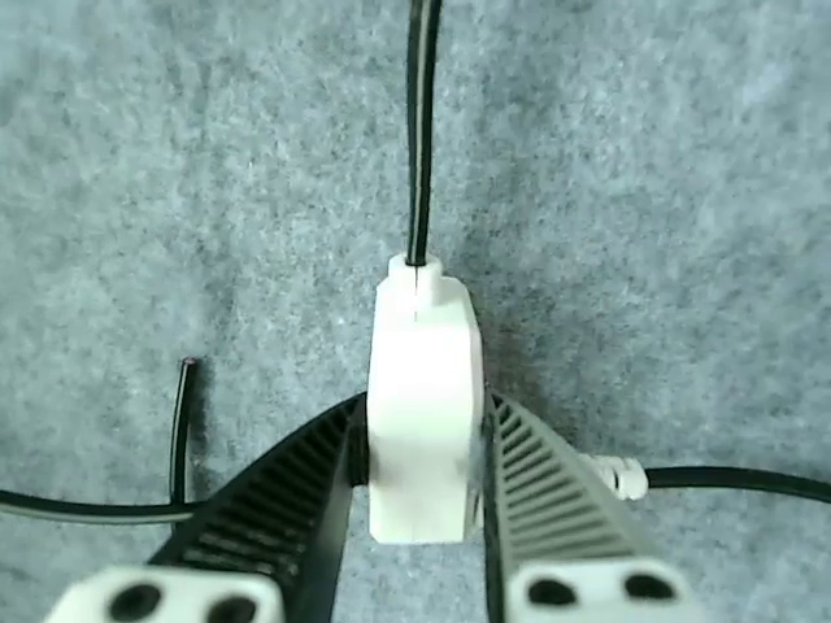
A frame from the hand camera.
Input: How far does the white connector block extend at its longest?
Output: It comes to about 2.2 inches.
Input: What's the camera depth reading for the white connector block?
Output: 4.3 inches.
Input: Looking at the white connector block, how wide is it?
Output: 0.9 inches wide.
